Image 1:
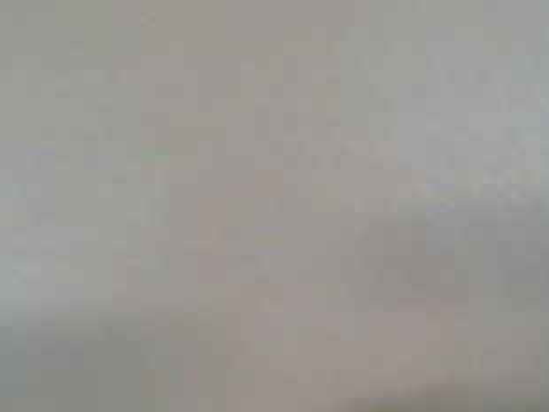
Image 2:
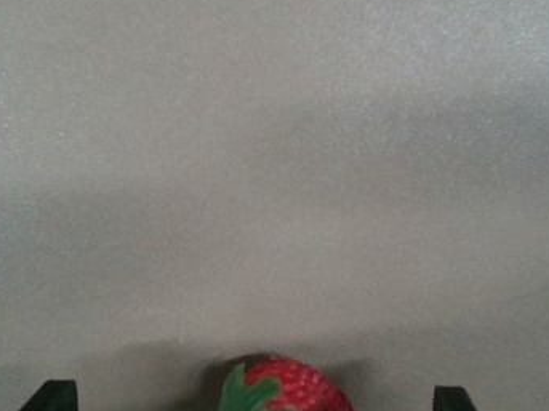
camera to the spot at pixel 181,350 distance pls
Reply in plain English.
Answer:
Around 173 mm.
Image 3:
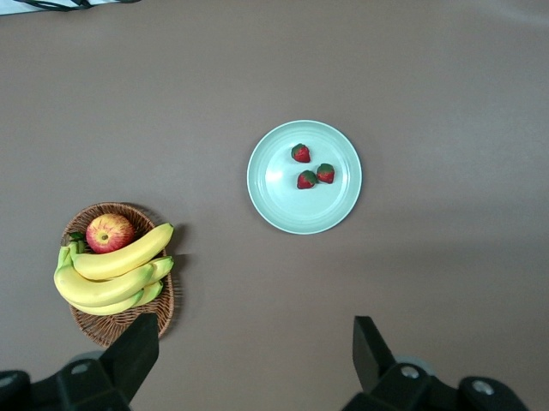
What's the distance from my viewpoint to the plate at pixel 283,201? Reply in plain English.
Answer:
Roughly 602 mm from the viewpoint.
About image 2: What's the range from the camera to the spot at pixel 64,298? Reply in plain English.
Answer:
Somewhere near 169 mm.
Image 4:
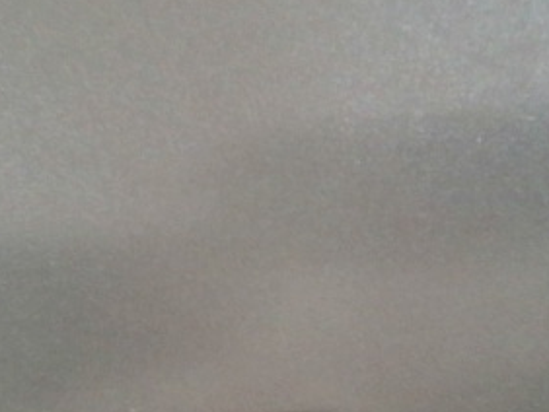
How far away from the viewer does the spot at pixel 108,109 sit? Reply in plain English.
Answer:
About 155 mm from the camera.
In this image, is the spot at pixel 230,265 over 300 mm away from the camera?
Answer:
No
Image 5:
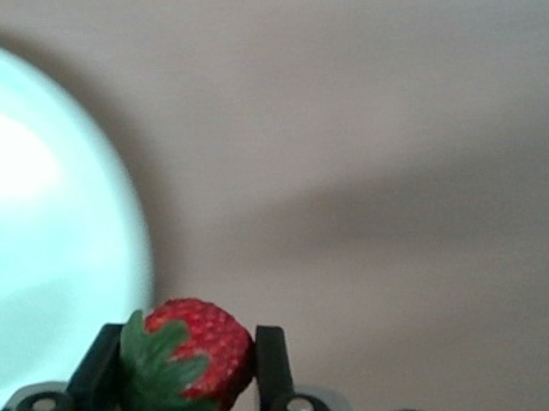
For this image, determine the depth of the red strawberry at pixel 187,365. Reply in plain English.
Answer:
Depth: 131 mm.
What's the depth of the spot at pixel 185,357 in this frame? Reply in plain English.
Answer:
Looks like 131 mm.
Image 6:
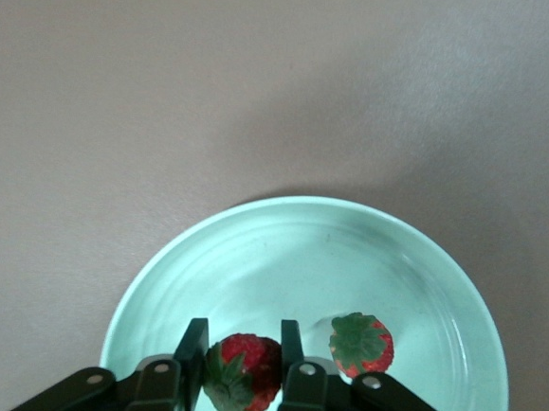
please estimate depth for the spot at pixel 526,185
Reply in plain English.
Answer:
That's 198 mm.
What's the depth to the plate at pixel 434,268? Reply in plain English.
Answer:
The plate at pixel 434,268 sits about 179 mm away.
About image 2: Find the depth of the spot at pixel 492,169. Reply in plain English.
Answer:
Approximately 173 mm.
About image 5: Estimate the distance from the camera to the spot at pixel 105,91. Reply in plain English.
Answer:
Estimated at 247 mm.
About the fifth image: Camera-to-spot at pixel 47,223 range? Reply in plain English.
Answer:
Looks like 251 mm.
